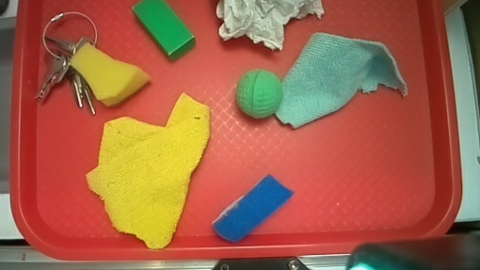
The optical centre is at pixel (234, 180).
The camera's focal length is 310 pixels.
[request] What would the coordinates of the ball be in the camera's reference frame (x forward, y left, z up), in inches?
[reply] (10.0, -0.8, 2.8)
